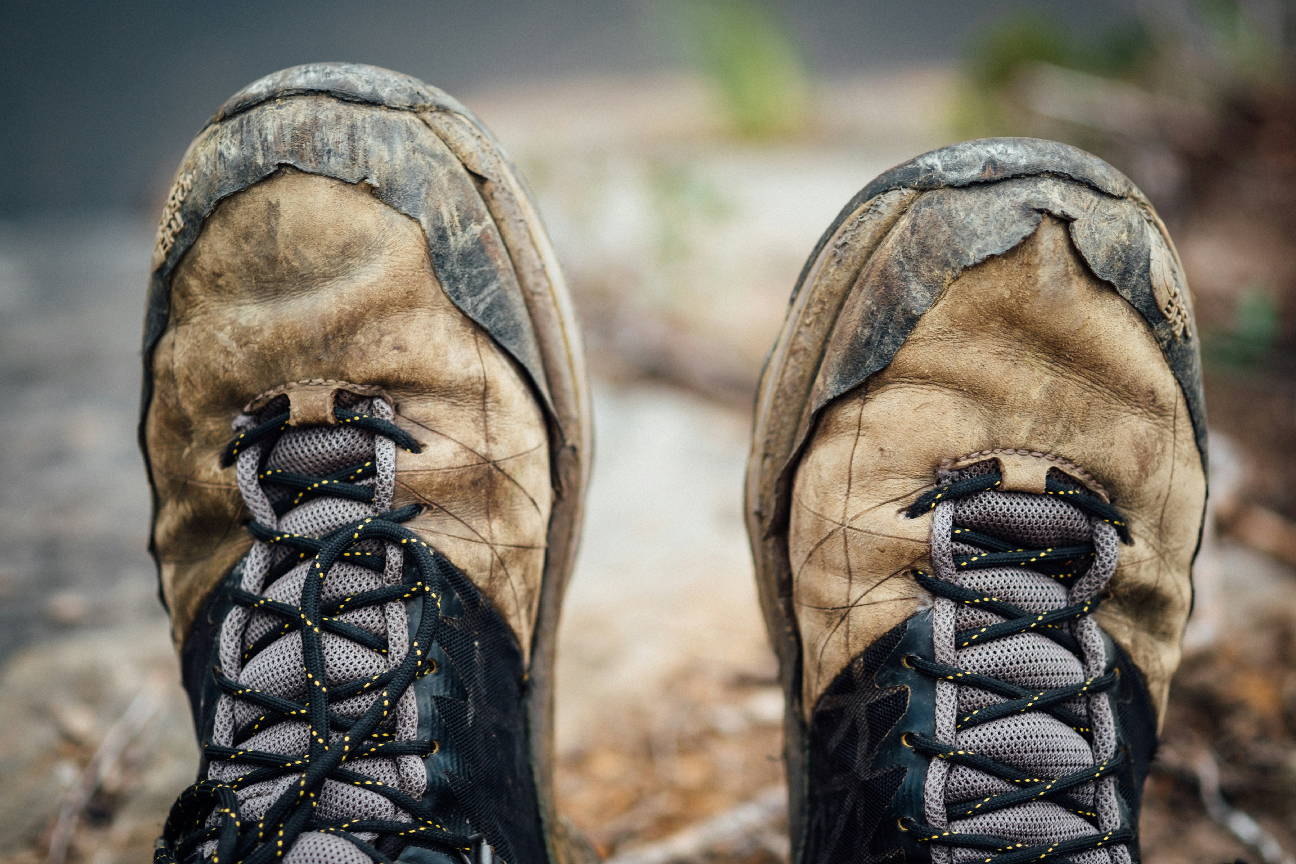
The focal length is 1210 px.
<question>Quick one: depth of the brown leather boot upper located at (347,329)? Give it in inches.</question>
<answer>11.4 inches</answer>
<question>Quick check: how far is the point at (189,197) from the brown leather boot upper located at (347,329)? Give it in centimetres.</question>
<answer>4.9 centimetres</answer>
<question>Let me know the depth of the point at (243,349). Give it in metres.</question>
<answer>0.293 metres</answer>
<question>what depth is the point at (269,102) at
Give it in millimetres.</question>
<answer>284 millimetres</answer>
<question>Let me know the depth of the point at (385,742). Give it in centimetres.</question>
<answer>26.3 centimetres</answer>
